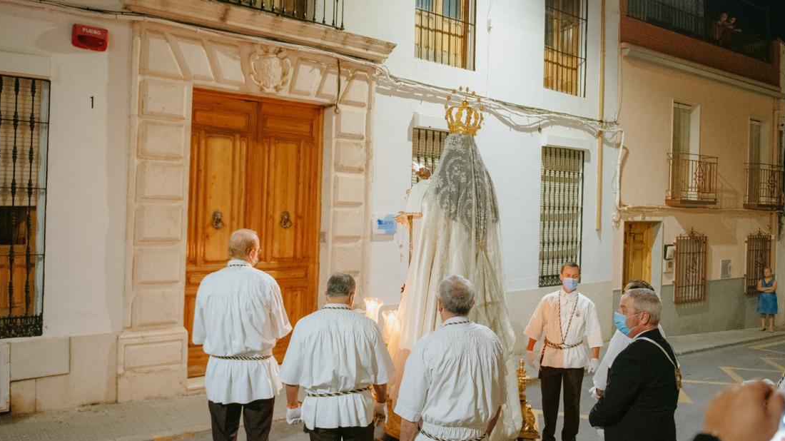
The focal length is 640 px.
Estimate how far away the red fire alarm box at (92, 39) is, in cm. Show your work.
Endpoints: (71, 34), (108, 41)
Physical span ≈ 41.6 cm
Span in pixels = sqrt((108 - 71)^2 + (41 - 34)^2) = 38 px
Depth = focal length * physical span / span in pixels = 640 * 41.6 / 38 = 700.6 cm
